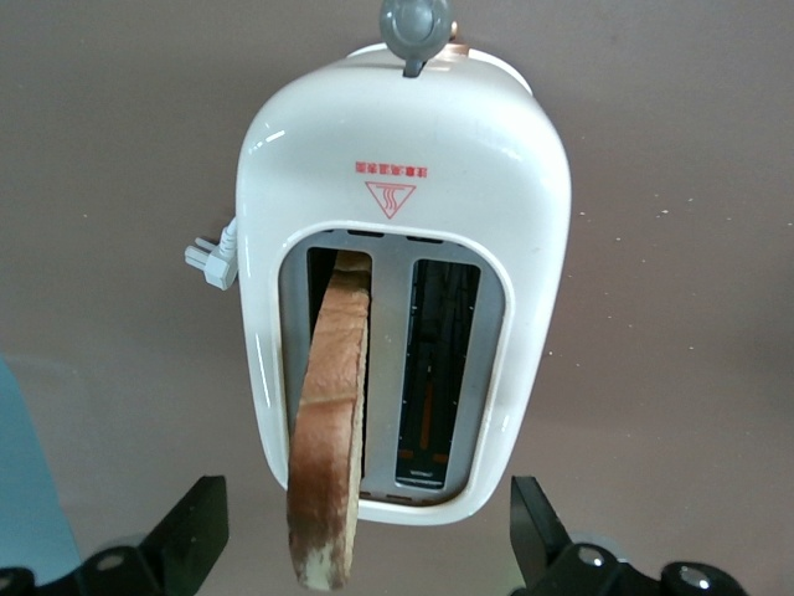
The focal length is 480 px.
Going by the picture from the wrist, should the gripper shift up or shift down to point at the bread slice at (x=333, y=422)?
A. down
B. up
B
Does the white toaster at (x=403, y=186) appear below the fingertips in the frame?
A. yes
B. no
B
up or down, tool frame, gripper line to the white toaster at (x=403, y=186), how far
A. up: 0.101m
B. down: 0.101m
A
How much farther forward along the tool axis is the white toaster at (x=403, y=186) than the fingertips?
0.007m
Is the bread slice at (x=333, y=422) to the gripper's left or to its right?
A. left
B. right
A
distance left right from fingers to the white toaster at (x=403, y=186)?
right: 0.011m
